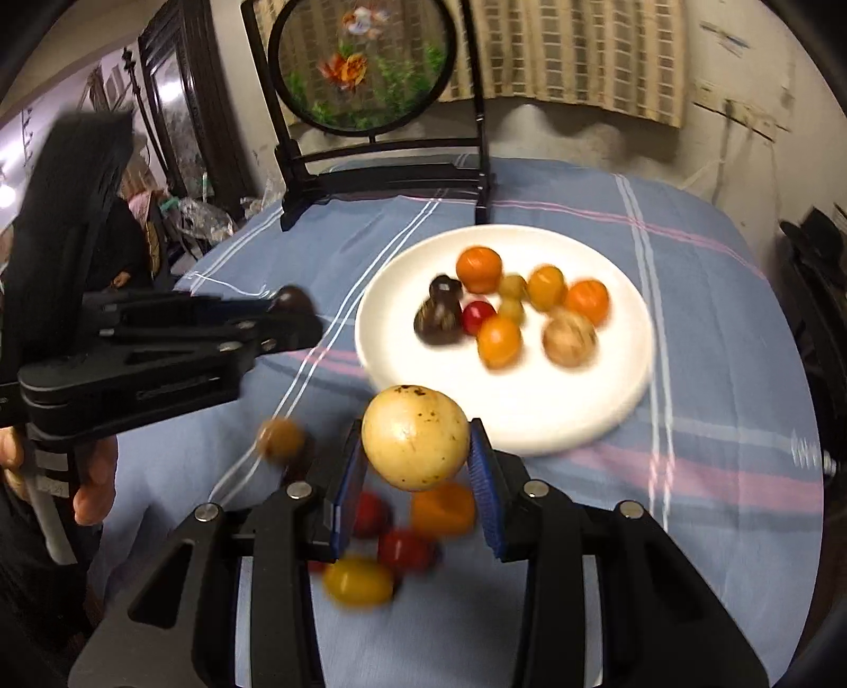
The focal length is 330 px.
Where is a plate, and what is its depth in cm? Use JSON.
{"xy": [536, 407], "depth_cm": 22.7}
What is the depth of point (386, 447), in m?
0.097
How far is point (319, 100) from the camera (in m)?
0.387
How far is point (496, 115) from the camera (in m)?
0.833
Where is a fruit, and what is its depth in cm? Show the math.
Pixel: (477, 266)
Edges: (456, 270), (501, 270)
Span in the image = 501 - 456 = 45 px
Physical span ≈ 4.3 cm
Distance from the camera = focal length * physical span / span in the image = 330 * 4.3 / 45 = 31.5 cm
